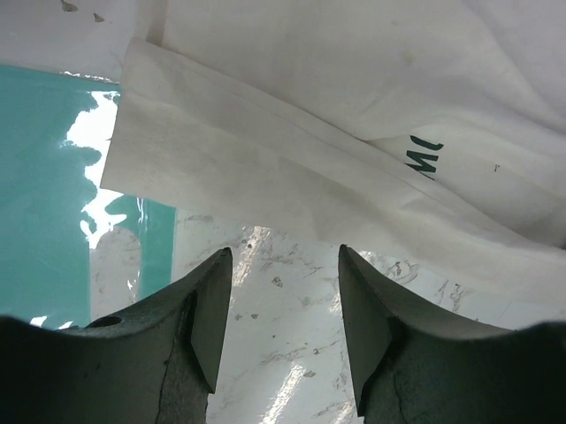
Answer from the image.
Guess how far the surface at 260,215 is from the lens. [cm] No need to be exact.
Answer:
24 centimeters
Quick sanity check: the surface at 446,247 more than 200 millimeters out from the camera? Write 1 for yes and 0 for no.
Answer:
1
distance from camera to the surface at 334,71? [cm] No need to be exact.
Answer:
22 centimeters
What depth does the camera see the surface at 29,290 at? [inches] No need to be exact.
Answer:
9 inches
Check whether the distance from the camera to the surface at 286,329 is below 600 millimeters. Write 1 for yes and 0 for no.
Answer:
1
